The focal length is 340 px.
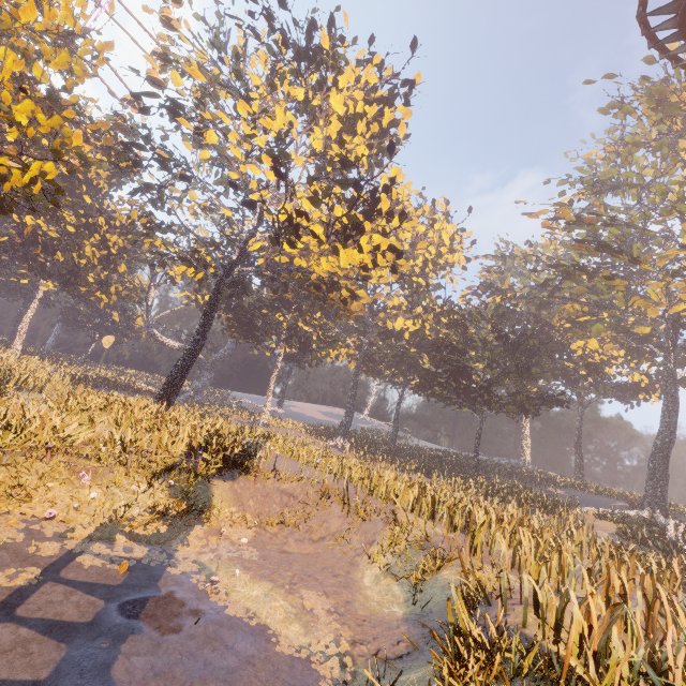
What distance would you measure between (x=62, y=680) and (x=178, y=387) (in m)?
19.4

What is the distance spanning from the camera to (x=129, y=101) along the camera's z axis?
2805 centimetres

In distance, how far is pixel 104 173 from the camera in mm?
42312

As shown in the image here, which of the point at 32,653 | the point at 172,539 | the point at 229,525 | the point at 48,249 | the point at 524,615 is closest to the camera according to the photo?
the point at 32,653

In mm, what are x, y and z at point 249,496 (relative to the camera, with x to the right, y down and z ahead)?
(-3174, 5206, 11609)

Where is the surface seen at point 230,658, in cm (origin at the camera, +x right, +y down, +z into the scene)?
(-187, 527, 572)

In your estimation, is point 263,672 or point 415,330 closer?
point 263,672

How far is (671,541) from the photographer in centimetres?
1892

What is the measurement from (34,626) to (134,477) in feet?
17.1

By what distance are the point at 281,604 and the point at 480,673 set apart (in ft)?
14.8

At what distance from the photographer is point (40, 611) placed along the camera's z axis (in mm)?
5570

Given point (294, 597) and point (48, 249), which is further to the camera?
point (48, 249)

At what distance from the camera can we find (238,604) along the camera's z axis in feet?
23.9

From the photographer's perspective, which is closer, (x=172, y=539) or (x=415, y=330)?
(x=172, y=539)

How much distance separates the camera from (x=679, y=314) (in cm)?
2970

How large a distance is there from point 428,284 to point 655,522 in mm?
27488

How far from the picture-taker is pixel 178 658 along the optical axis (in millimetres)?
5414

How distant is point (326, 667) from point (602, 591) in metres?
6.40

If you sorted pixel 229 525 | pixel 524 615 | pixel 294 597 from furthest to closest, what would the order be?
pixel 229 525, pixel 294 597, pixel 524 615

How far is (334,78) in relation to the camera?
22.5 meters

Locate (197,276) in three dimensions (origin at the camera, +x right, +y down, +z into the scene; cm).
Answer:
(-1268, -585, 2994)

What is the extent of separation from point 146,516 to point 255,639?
4531 millimetres

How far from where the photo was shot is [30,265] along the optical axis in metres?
35.4
